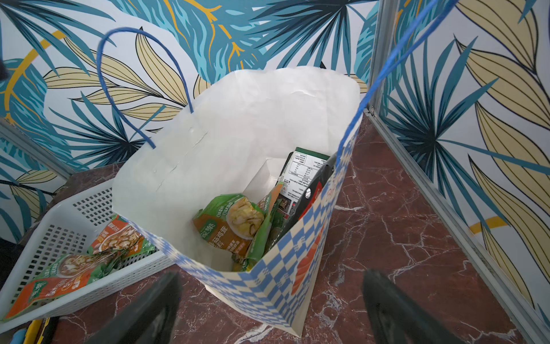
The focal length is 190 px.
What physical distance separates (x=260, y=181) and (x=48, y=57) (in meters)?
0.663

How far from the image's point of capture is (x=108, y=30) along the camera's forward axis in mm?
498

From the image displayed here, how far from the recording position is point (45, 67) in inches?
21.26

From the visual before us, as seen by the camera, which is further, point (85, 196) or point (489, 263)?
point (85, 196)

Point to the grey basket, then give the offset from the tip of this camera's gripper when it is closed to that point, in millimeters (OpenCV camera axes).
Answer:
[89, 205], offset (-470, 36, 405)

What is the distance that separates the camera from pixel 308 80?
290mm

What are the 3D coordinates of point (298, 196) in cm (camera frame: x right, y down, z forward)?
(4.8, 4.5, 33.7)

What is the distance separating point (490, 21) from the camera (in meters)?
0.285

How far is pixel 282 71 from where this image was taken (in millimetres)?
297

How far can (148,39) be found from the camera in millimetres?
517

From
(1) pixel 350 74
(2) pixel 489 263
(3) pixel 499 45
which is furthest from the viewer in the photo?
(1) pixel 350 74

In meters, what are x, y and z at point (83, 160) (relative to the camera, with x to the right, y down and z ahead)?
(-0.734, -0.033, 0.758)

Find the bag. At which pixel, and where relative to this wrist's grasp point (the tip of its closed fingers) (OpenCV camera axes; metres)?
(208, 143), offset (-0.104, -0.091, 0.226)

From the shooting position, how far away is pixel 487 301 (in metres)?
0.287

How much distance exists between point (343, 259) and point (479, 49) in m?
0.392

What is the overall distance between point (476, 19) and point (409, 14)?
0.182m

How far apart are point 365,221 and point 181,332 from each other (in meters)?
0.399

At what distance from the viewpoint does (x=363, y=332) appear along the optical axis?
29.4 cm

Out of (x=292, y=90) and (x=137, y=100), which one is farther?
(x=137, y=100)
